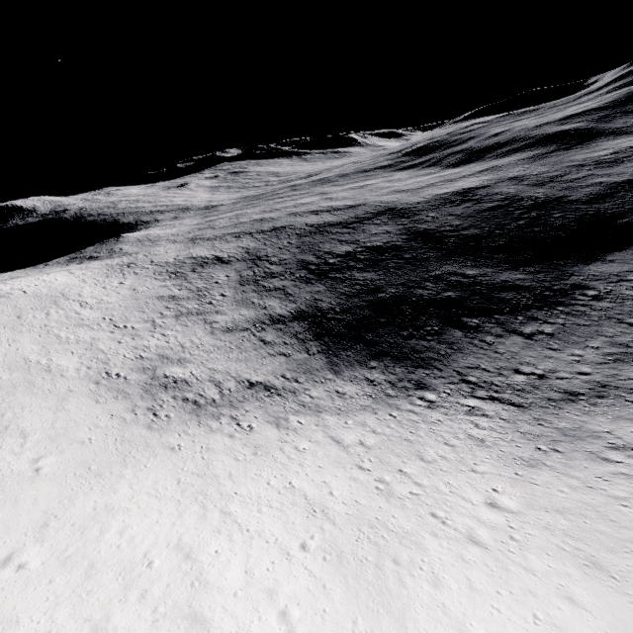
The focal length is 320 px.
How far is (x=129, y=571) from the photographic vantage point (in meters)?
15.3

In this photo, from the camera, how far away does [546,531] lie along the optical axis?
1602 cm

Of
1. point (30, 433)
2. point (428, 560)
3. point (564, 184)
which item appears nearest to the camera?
point (428, 560)

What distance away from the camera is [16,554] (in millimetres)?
16219

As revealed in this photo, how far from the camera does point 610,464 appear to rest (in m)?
19.3

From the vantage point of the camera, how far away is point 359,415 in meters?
29.1

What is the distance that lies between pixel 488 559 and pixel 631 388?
62.9ft

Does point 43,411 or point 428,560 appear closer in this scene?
point 428,560

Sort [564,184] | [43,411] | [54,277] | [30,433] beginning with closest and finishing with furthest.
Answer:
[30,433], [43,411], [54,277], [564,184]

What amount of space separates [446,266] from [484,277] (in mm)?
6232

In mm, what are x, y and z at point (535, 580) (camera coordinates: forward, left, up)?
(13578, -9399, -11308)

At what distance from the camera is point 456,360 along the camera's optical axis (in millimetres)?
33156

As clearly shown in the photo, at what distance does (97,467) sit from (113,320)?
26.4 metres

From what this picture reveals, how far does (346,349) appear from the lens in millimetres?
39156

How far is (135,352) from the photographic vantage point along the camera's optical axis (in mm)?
37812

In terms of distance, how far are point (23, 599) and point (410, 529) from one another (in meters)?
18.2

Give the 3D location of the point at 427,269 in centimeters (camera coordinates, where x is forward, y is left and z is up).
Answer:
(4972, -1748, 738)

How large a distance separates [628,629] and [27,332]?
53.9 meters

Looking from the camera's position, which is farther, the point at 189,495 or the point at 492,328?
the point at 492,328

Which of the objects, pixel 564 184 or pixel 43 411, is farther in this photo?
pixel 564 184

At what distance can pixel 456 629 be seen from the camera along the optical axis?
11805mm

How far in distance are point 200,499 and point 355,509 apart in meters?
10.0

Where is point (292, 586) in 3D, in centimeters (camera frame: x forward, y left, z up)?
(1404, 107, -1196)
